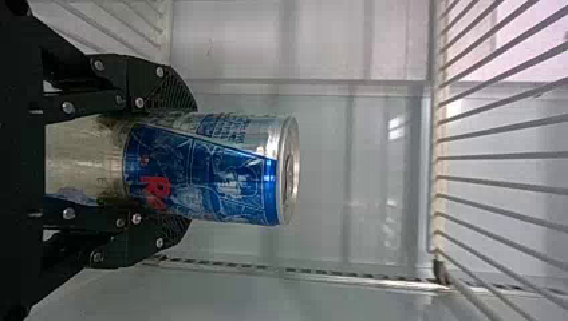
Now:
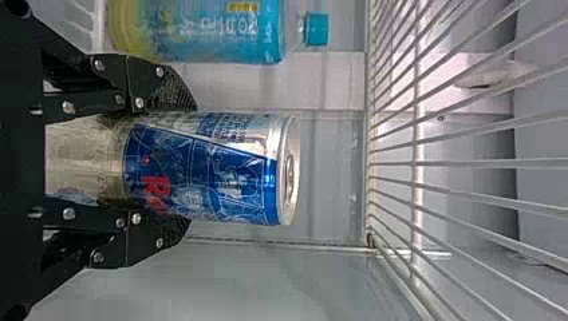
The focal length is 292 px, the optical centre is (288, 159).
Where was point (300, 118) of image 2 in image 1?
[334, 94]
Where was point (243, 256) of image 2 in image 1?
[252, 296]
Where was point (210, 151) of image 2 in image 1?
moved
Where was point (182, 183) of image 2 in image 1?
moved
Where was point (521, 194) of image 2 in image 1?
out of view
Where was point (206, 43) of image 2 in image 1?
out of view
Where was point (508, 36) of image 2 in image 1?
out of view
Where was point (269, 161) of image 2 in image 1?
moved
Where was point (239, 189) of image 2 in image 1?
moved
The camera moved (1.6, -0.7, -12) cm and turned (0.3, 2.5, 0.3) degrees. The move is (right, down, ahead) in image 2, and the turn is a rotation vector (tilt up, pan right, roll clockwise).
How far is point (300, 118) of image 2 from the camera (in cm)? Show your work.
Same point in image 1: (334, 94)
Lens distortion: small
Corrected for the turn = (334, 94) rotated by (-0.3, -2.5, -0.3) degrees = (321, 96)
Shift in y = 96 - 118 = -22 px
Pixels from centre = 96 - 159 = -63 px
Depth = (focal length * move down - pixels from centre * move ahead) / shift = (292 * (-0.7) - (-63) * (-12)) / (-22) = (-204.4 - 756) / (-22) = -960.4 / (-22) = 43.7 cm
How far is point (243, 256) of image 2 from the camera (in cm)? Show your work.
Same point in image 1: (252, 296)
Lens distortion: small
Corrected for the turn = (252, 296) rotated by (-0.3, -2.5, -0.3) degrees = (240, 299)
Shift in y = 299 - 256 = 43 px
Pixels from centre = 299 - 159 = 140 px
Depth = (focal length * move down - pixels from centre * move ahead) / shift = (292 * (-0.7) - 140 * (-12)) / 43 = (-204.4 - (-1680)) / 43 = 1475.6 / 43 = 34.3 cm
